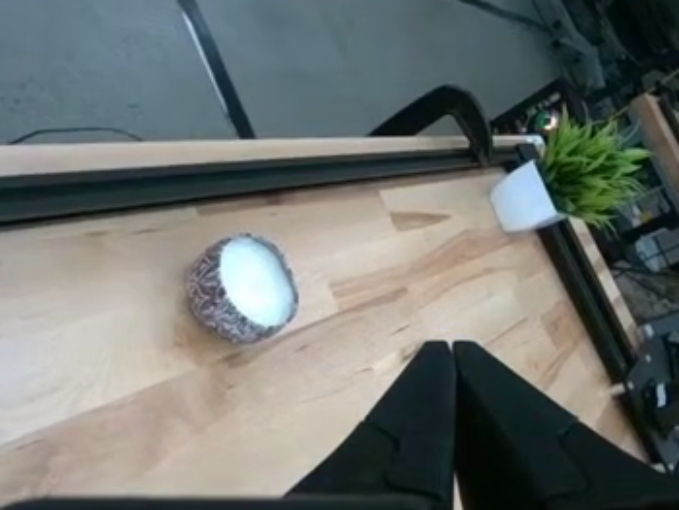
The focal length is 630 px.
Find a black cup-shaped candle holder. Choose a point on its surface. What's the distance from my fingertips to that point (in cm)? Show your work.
Where the fingertips would meet: at (454, 375), depth ≈ 11.0 cm
Black cup-shaped candle holder: at (243, 287), depth ≈ 35.6 cm
Forward = object depth - fingertip depth = 35.6 - 11.0 = 24.6 cm
Right of the fingertips ≈ -9.6 cm
Down from the fingertips ≈ -0.6 cm
Straight-line distance = √(forward² + right² + down²) = √(24.6² + (-9.6)² + (-0.6)²) = 26.4 cm
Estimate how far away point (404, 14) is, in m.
2.891
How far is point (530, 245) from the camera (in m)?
0.770
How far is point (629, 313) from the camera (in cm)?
89.0
